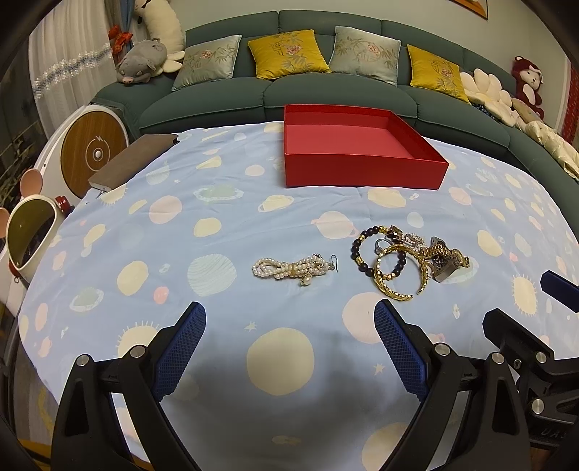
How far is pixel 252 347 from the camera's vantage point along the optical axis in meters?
0.163

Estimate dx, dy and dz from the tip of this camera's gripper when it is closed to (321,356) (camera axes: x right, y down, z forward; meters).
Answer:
(0.024, 0.052, 0.027)

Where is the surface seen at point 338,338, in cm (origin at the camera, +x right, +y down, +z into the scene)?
(3.8, 7.6, 16.6)

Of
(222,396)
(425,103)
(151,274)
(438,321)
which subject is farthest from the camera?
(425,103)

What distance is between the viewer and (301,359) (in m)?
0.157

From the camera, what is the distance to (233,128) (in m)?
0.443

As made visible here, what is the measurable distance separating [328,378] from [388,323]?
0.083 meters

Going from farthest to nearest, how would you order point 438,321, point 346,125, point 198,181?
point 346,125 → point 198,181 → point 438,321

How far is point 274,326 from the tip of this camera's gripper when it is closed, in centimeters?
5.7

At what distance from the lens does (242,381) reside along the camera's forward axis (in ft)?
0.476

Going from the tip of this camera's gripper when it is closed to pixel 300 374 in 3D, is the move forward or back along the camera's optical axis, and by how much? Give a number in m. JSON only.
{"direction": "forward", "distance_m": 0.019}

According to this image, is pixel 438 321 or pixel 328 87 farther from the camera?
pixel 328 87

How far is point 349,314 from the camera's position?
179 millimetres

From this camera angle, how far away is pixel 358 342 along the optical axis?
0.163m

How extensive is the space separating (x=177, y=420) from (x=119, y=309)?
0.132 meters

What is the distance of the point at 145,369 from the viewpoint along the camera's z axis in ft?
0.198

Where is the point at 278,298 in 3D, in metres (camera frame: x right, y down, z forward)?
(-0.010, 0.048, 0.192)

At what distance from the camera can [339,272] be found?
0.207 metres

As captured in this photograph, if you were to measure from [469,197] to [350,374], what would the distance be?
0.338 meters

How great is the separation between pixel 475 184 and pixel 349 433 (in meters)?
0.441

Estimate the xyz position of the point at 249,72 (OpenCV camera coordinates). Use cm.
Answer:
(-24.9, -104.1, 106.1)

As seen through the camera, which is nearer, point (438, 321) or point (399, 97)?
point (438, 321)

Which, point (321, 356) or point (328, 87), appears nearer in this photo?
point (321, 356)

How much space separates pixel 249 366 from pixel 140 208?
275 millimetres

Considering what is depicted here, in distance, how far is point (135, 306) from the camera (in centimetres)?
18.3

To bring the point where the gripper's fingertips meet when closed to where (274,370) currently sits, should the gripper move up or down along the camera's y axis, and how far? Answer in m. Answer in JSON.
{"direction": "down", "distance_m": 0.062}

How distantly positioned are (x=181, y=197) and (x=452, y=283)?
359mm
